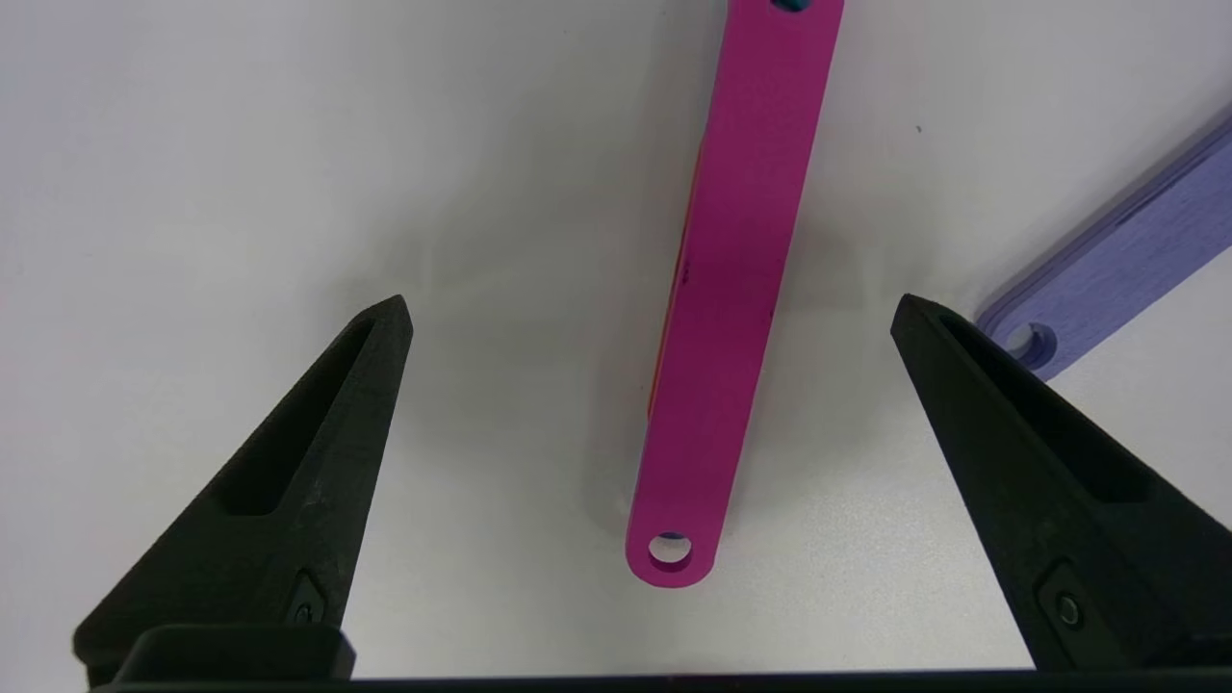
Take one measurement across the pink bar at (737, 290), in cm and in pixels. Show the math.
Actual size ≈ 2.0 cm
Edge pixels: (675, 278), (775, 298)
Size in the image = √((775 - 675)² + (298 - 278)²) = 102 px
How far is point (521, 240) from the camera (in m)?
0.13
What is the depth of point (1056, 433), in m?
0.09
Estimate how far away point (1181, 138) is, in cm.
12.5
